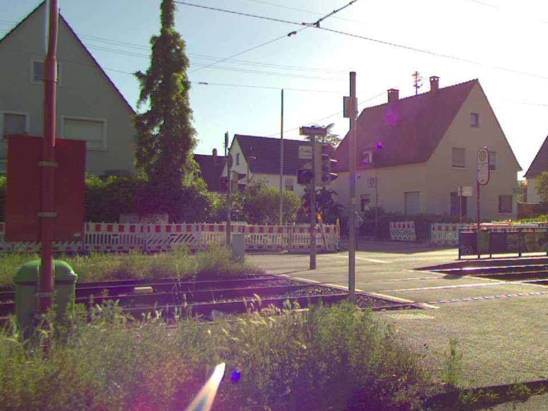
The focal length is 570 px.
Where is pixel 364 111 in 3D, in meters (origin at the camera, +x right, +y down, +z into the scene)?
(8.13, -8.10, 50.07)

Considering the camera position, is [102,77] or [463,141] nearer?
[102,77]

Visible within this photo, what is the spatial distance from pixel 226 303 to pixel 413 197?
31617mm

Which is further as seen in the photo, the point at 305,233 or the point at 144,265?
the point at 305,233

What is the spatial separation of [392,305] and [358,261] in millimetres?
8973

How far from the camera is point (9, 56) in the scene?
2749 cm

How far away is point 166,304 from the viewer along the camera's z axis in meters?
8.51

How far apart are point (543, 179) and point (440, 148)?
14242 millimetres

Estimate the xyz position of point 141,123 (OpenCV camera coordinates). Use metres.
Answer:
(-5.46, -3.31, 24.52)

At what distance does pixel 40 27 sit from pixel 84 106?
26014 millimetres

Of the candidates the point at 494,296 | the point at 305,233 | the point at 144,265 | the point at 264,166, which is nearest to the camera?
the point at 494,296

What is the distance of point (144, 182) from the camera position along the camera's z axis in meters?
23.5

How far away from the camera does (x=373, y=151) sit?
141 ft

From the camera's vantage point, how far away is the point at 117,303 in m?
9.43

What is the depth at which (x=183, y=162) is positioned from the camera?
24.6 m

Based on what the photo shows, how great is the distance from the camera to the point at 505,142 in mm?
41225

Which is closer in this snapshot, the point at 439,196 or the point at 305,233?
the point at 305,233

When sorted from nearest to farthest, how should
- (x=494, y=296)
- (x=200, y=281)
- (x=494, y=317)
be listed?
(x=494, y=317)
(x=494, y=296)
(x=200, y=281)

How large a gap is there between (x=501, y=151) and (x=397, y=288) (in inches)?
1387

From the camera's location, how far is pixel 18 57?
27636mm

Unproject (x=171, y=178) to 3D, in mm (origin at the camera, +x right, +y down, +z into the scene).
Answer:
(-4157, -1065, 23911)

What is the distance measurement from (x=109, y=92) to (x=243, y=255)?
18136mm

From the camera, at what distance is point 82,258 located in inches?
488
